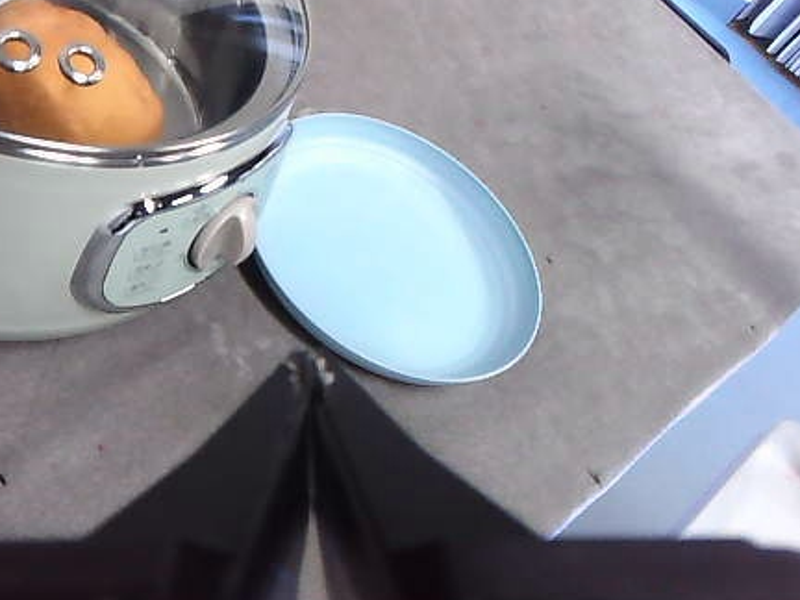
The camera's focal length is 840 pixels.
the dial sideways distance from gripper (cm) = left 3.6
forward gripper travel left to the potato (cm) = 23.8
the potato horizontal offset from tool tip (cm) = left 10.5
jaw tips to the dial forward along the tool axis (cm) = 21.7
